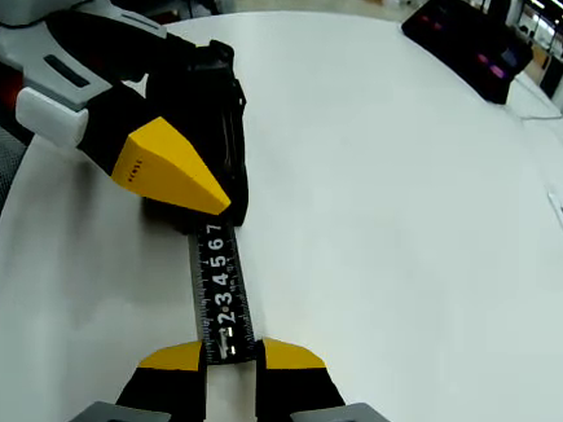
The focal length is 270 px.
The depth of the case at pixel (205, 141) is 128mm.
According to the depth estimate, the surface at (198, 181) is 117mm from the camera.
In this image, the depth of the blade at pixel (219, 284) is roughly 120mm.
